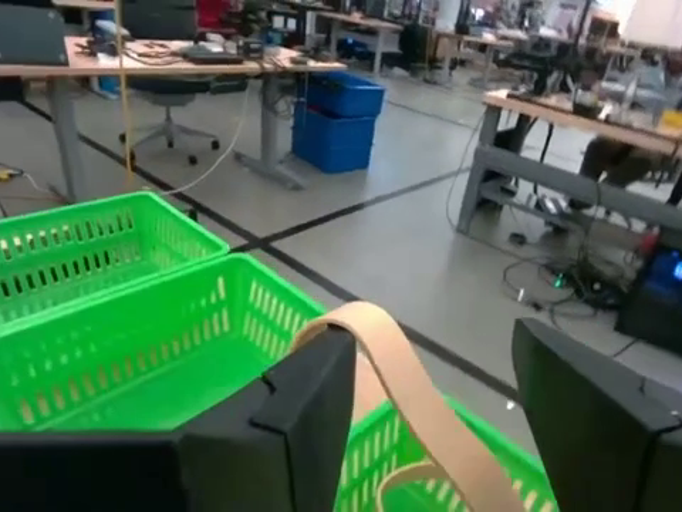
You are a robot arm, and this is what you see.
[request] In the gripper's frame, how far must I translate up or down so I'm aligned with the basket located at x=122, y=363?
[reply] 0.09 metres down
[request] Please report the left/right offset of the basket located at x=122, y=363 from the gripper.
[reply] 0.16 metres to the left
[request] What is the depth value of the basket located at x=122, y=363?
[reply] roughly 0.26 metres
